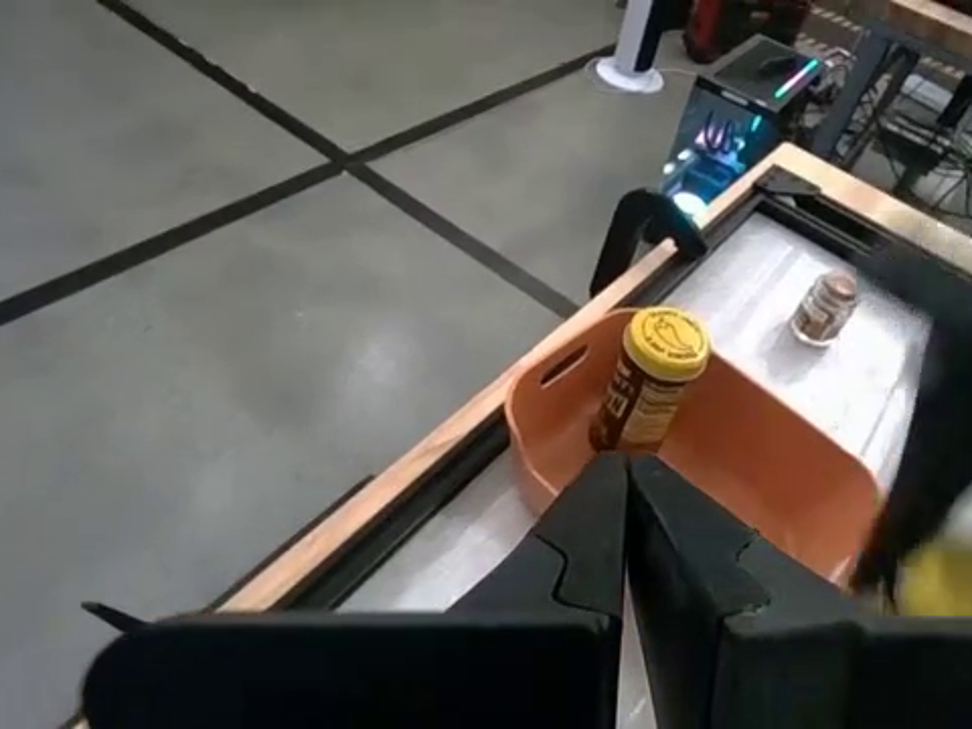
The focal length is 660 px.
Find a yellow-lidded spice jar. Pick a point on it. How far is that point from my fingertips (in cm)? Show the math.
Where the fingertips would meet: at (630, 485), depth ≈ 11.0 cm
Yellow-lidded spice jar: at (667, 335), depth ≈ 38.2 cm
Forward = object depth - fingertip depth = 38.2 - 11.0 = 27.2 cm
Right of the fingertips ≈ 4.7 cm
Down from the fingertips ≈ -4.0 cm
Straight-line distance = sqrt(forward^2 + right^2 + down^2) = sqrt(27.2^2 + 4.7^2 + (-4.0)^2) = 27.9 cm
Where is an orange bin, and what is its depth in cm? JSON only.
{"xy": [742, 446], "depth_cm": 42.2}
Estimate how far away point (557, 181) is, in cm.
217.8
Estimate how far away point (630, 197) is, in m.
0.620
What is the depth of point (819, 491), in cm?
40.1
